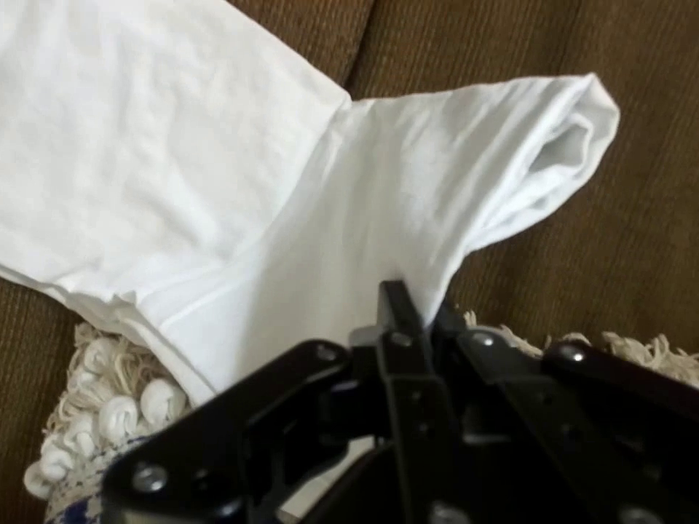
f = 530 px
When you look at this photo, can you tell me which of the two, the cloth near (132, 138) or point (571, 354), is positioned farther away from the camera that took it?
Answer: The cloth near (132, 138).
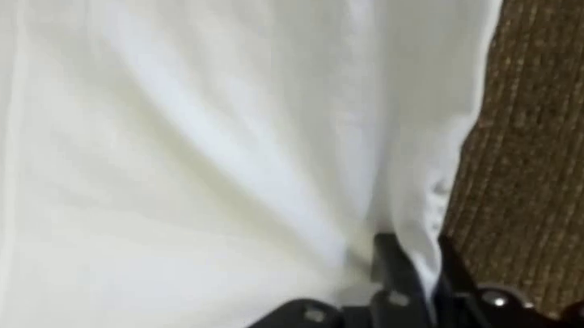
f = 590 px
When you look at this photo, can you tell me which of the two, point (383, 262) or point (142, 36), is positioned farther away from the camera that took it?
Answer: Point (142, 36).
